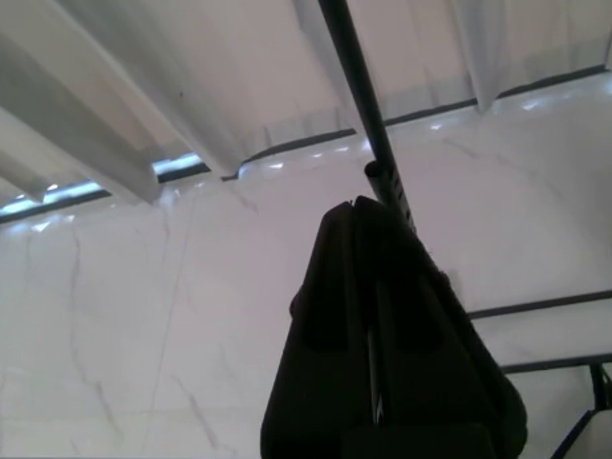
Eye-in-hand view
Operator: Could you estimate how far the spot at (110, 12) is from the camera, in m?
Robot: Around 1.071 meters.
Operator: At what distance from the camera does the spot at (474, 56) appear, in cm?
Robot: Somewhere near 119.5 centimeters.
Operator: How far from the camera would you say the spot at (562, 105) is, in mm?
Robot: 1238 millimeters from the camera.
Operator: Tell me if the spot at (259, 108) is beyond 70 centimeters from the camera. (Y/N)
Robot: Y
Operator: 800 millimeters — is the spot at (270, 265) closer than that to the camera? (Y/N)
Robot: N
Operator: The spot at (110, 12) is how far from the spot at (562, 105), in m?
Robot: I get 1.266 meters.
